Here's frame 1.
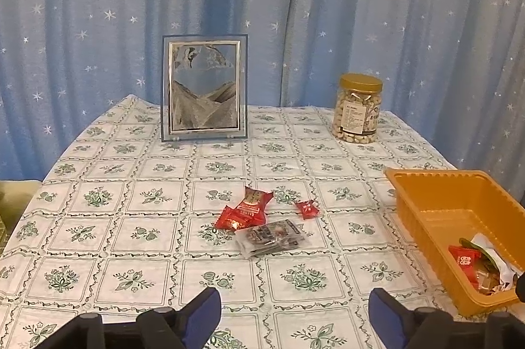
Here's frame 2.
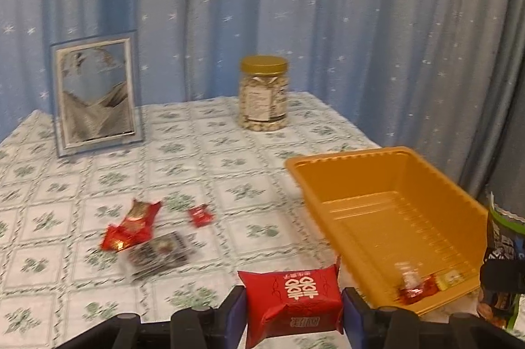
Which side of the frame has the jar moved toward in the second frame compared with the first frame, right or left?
left

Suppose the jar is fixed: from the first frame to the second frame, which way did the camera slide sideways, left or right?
right

